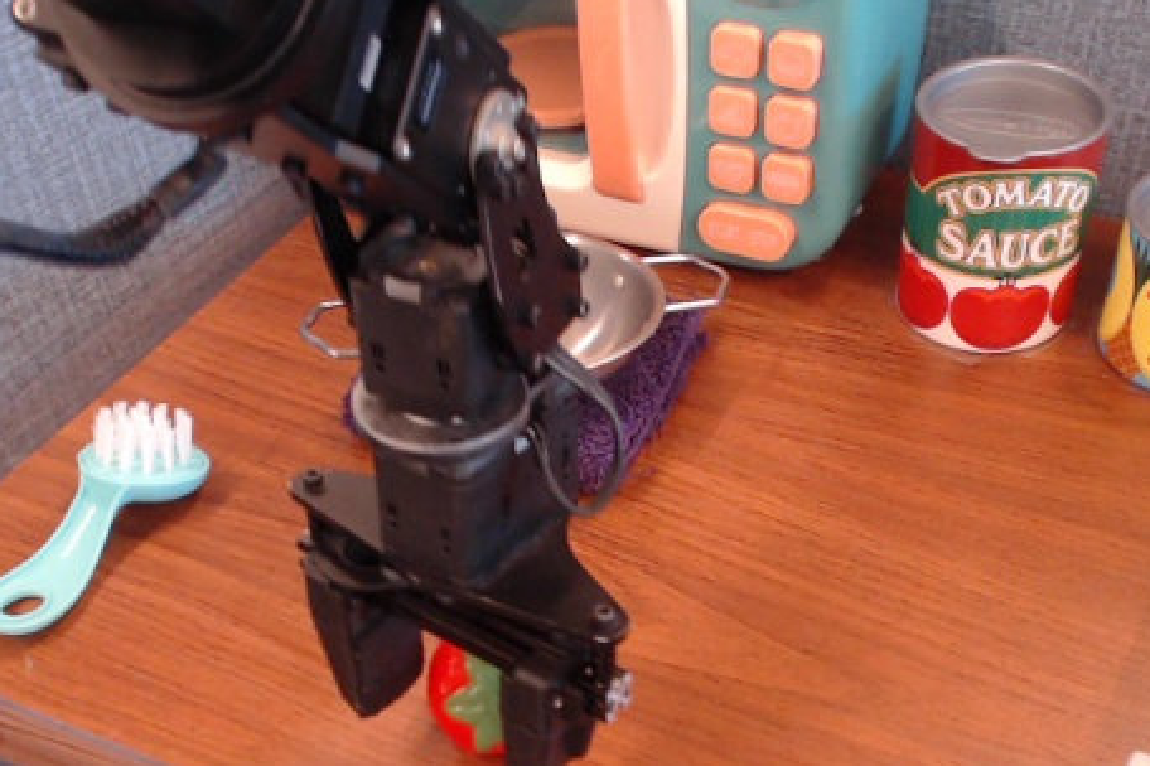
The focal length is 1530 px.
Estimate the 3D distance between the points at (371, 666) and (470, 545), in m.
0.07
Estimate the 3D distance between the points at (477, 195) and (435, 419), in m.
0.06
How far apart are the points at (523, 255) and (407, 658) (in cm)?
13.7
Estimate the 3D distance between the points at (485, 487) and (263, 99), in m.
0.12
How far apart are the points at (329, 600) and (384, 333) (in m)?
0.09
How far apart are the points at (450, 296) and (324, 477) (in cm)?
9.8
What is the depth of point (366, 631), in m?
0.41
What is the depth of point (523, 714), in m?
0.37
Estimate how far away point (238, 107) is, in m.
0.24
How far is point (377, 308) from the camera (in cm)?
32.3
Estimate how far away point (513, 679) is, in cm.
36.5
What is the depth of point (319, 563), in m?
0.39
